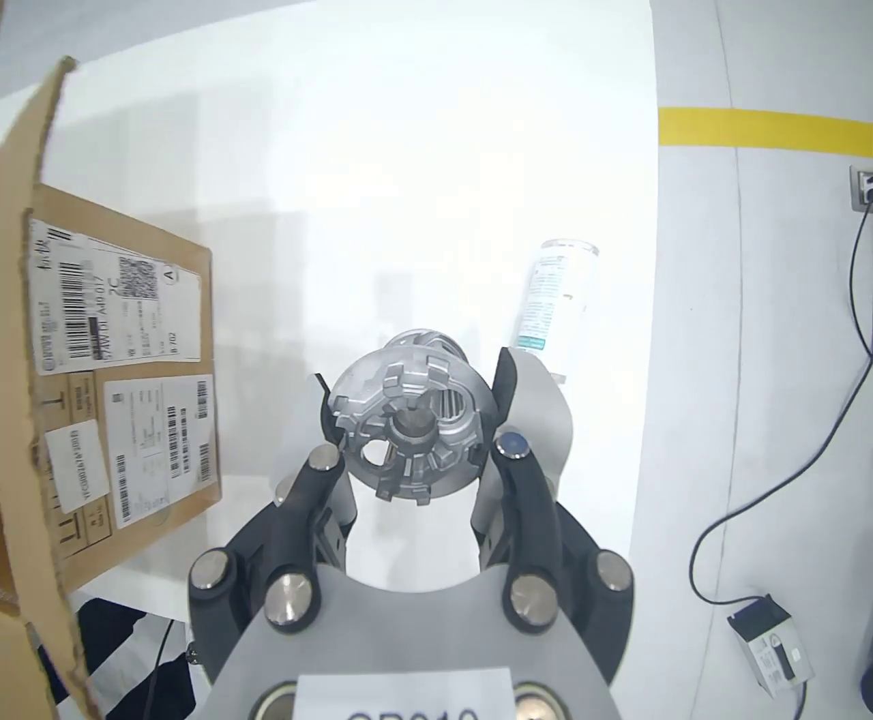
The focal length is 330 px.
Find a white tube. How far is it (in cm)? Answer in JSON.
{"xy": [560, 301], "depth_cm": 21.3}
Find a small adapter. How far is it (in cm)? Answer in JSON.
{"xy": [771, 641], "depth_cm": 70.5}
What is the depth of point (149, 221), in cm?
28.5
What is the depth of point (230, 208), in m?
0.28
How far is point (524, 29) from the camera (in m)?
0.23
